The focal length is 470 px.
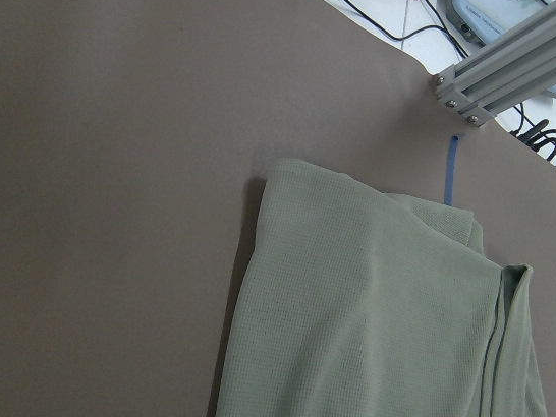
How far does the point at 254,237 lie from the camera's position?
32.4 centimetres

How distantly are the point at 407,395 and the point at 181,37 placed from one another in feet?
1.01

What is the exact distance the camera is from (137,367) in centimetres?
25.9

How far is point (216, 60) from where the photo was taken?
35.0cm

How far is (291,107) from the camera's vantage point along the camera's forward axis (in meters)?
0.38

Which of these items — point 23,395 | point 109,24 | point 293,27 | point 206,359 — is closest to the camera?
point 23,395

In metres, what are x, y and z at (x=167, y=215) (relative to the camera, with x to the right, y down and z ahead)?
(-0.068, 0.004, 0.295)

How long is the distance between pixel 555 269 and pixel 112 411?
46.4 centimetres

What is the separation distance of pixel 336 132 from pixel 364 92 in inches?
2.35

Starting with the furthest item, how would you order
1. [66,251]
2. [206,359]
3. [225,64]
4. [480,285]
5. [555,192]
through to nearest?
[555,192] > [480,285] > [225,64] > [206,359] > [66,251]

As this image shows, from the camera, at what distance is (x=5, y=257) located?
24.3 cm

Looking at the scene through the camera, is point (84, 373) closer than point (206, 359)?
Yes

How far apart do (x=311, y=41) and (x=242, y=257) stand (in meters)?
0.21

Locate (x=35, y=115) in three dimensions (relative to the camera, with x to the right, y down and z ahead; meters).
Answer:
(-0.137, -0.053, 0.272)

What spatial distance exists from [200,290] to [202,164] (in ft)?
0.28

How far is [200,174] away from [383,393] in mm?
202

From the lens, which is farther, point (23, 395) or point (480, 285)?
point (480, 285)

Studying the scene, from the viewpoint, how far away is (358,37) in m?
0.44

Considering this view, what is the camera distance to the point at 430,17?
0.72m

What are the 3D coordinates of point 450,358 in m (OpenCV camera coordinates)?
(0.141, 0.123, 0.381)

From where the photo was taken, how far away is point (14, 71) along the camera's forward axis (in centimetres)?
27.4

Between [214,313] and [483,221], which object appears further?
[483,221]

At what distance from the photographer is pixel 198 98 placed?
1.089 feet
